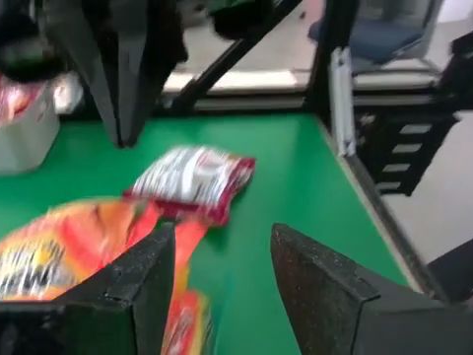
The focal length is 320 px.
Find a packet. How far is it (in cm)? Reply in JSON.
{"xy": [193, 181], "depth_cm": 33.9}
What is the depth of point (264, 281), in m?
0.30
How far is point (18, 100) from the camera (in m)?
0.41
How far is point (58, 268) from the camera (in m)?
0.17
